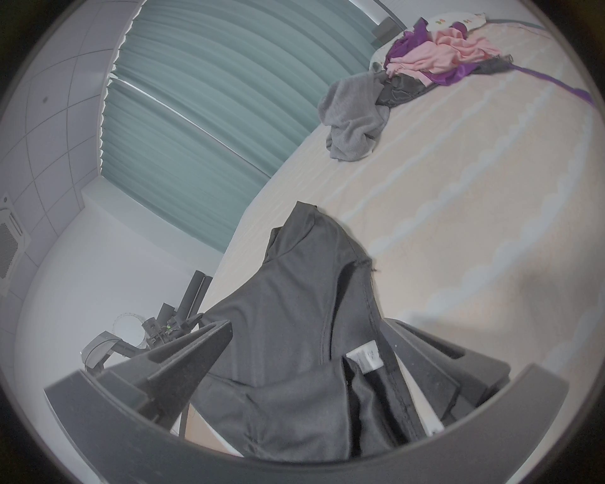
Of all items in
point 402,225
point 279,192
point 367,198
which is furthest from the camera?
point 279,192

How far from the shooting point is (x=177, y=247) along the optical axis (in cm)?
203.5

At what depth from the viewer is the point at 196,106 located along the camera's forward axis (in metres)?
1.084

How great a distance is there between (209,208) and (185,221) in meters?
0.534

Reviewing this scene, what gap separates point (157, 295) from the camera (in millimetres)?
1639

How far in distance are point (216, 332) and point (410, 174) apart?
23.3 cm

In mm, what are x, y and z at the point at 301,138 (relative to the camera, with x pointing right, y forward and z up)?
(-10, 1356, 957)

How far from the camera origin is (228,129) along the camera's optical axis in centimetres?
129.0

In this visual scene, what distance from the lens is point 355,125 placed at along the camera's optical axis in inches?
9.41

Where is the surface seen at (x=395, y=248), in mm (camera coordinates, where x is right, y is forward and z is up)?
(87, 138, -5)

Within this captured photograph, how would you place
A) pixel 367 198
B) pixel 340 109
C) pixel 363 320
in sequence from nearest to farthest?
pixel 363 320 < pixel 367 198 < pixel 340 109

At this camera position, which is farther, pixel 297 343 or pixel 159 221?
pixel 159 221

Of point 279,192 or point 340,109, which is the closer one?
point 340,109

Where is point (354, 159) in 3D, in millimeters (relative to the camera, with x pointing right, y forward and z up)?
(98, 276, 153)

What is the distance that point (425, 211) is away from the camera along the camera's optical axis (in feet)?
0.421

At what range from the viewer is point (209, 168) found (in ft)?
5.224

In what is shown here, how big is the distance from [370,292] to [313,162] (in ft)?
1.596

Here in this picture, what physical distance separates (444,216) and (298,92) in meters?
1.554

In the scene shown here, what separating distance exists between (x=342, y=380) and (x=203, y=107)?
6.355 ft

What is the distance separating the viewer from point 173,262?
6.395 ft

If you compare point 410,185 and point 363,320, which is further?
point 410,185

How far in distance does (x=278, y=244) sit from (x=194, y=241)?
254.2 centimetres

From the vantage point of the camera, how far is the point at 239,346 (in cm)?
25.1
